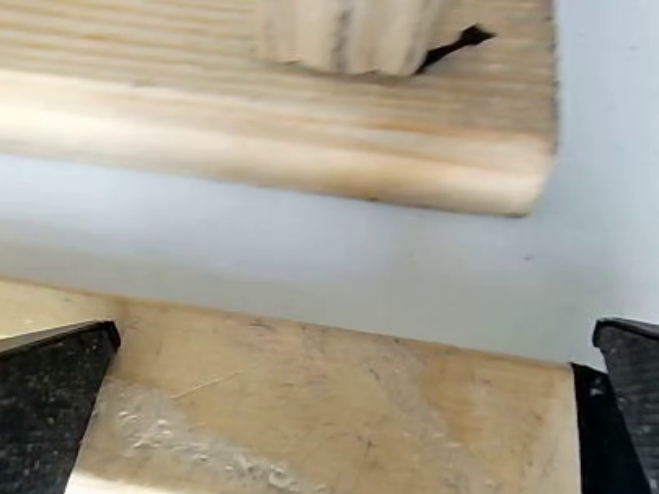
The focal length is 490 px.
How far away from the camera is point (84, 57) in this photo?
116 mm

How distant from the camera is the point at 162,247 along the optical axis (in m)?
0.120

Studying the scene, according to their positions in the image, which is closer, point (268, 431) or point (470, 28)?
point (268, 431)

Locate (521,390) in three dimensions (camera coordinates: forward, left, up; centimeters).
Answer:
(8.7, -3.5, -2.6)

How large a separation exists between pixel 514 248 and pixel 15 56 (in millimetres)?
121

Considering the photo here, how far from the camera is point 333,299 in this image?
4.43 inches

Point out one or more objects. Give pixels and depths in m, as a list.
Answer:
- loose leg (327,424): 0.085 m

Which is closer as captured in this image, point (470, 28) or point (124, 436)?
point (124, 436)

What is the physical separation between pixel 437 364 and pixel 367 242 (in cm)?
3.8

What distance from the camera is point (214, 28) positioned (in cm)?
11.9

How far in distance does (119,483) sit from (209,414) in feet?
0.063

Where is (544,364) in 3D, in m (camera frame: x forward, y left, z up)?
(0.089, -0.040, -0.022)

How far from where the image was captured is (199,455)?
0.279 feet

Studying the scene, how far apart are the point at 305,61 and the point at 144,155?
45 millimetres

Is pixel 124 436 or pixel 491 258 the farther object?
pixel 491 258

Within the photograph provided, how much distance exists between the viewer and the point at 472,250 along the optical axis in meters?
0.116

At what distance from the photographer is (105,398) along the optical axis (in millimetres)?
88

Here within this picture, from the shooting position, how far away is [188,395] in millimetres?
88
